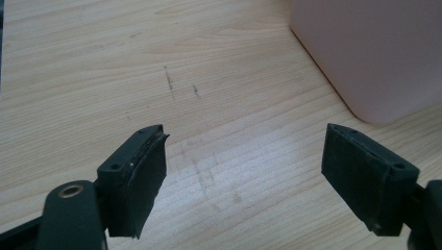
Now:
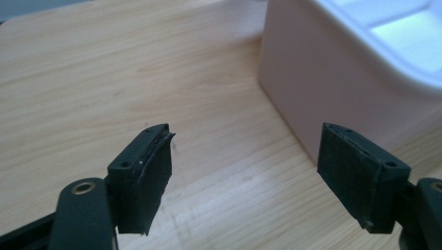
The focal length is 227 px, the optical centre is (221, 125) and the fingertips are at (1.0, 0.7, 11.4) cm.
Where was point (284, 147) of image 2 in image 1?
[318, 96]
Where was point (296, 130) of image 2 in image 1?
[332, 80]
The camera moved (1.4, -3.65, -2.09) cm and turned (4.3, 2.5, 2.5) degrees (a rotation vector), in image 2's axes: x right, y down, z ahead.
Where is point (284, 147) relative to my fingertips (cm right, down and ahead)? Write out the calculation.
Same point in image 1: (318, 96)
Lens distortion: small
Without the rotation = (318, 96) rotated by (-4.3, -2.5, -2.5) degrees = (305, 110)
Disparity in y = 110 - 147 = -37 px
Pixels from centre = 110 - 125 = -15 px
Depth = (focal length × move down - pixels from centre × move ahead) / disparity = (227 × (-3.65) - (-15) × (-2.09)) / (-37) = (-828.55 - 31.35) / (-37) = -859.9 / (-37) = 23.2 cm
Right of the camera = (x - centre x) × depth / focal length = (284 - 221) × 23.2 / 227 = 6.4 cm
Down from the camera = (y - centre y) × depth / focal length = (147 - 125) × 23.2 / 227 = 2.2 cm
Offset = (right, down, depth) - fingertips = (6.4, 2.2, 23.2) - (1.0, 0.7, 11.4) = (5.4, 1.5, 11.8) cm
Is that point where the fingertips would close? no
